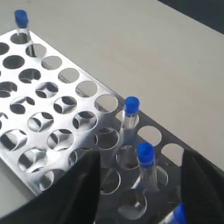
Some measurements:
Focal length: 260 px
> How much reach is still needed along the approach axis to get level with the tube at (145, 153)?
The tube at (145, 153) is 0.055m ahead.
